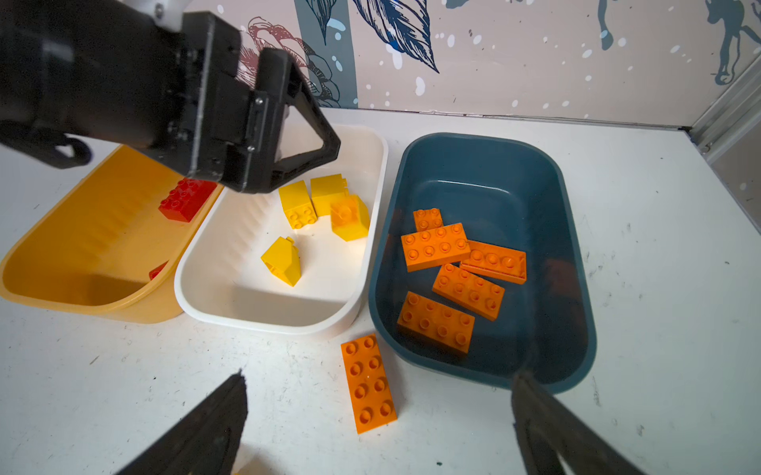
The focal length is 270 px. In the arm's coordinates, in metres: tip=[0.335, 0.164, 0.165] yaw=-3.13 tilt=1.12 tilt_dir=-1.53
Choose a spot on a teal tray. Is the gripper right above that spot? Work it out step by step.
Teal tray: pixel (547, 238)
Going straight down, the gripper lands at: (389, 423)
Gap right in the image ≈ 0.159 m
Gap up in the image ≈ 0.144 m
Image right, in the arm's axes = (cos(yaw), sin(yaw)) = (cos(-3.13), sin(-3.13)) = (-1.000, -0.012)
Image up, in the arm's axes = (-sin(yaw), cos(yaw)) = (0.012, -1.000)
Move = gap right × image right + gap up × image up = 0.159 × (-1.000, -0.012) + 0.144 × (0.012, -1.000) = (-0.157, -0.146) m
Target = tip + move = (0.335, 0.164) + (-0.157, -0.146) = (0.178, 0.018) m
Distance to move = √((-0.157)² + (-0.146)²) = 0.214 m
Lined up (within 0.02 m)? 0.214 ≥ 0.02, so no
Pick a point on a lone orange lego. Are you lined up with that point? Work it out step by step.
Lone orange lego: pixel (368, 383)
Going straight down, the gripper lands at: (389, 423)
Gap right in the image ≈ -0.018 m
Gap up in the image ≈ 0.025 m
Image right, in the arm's axes = (cos(yaw), sin(yaw)) = (cos(-3.13), sin(-3.13)) = (-1.000, -0.012)
Image up, in the arm's axes = (-sin(yaw), cos(yaw)) = (0.012, -1.000)
Move = gap right × image right + gap up × image up = -0.018 × (-1.000, -0.012) + 0.025 × (0.012, -1.000) = (0.018, -0.025) m
Target = tip + move = (0.335, 0.164) + (0.018, -0.025) = (0.353, 0.139) m
Distance to move = √(0.018² + (-0.025)²) = 0.031 m
Lined up (within 0.02 m)? 0.031 ≥ 0.02, so no
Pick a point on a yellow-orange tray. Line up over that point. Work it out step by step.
Yellow-orange tray: pixel (82, 246)
Going straight down, the gripper lands at: (389, 423)
Gap right in the image ≈ -0.333 m
Gap up in the image ≈ 0.145 m
Image right, in the arm's axes = (cos(yaw), sin(yaw)) = (cos(-3.13), sin(-3.13)) = (-1.000, -0.012)
Image up, in the arm's axes = (-sin(yaw), cos(yaw)) = (0.012, -1.000)
Move = gap right × image right + gap up × image up = -0.333 × (-1.000, -0.012) + 0.145 × (0.012, -1.000) = (0.335, -0.141) m
Target = tip + move = (0.335, 0.164) + (0.335, -0.141) = (0.670, 0.023) m
Distance to move = √(0.335² + (-0.141)²) = 0.363 m
Lined up before moving (within 0.02 m)? 0.363 ≥ 0.02, so no
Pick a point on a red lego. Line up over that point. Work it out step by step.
Red lego: pixel (188, 199)
Going straight down, the gripper lands at: (389, 423)
Gap right in the image ≈ -0.247 m
Gap up in the image ≈ 0.212 m
Image right, in the arm's axes = (cos(yaw), sin(yaw)) = (cos(-3.13), sin(-3.13)) = (-1.000, -0.012)
Image up, in the arm's axes = (-sin(yaw), cos(yaw)) = (0.012, -1.000)
Move = gap right × image right + gap up × image up = -0.247 × (-1.000, -0.012) + 0.212 × (0.012, -1.000) = (0.250, -0.209) m
Target = tip + move = (0.335, 0.164) + (0.250, -0.209) = (0.585, -0.045) m
Distance to move = √(0.250² + (-0.209)²) = 0.326 m
Lined up before moving (within 0.02 m)? 0.326 ≥ 0.02, so no
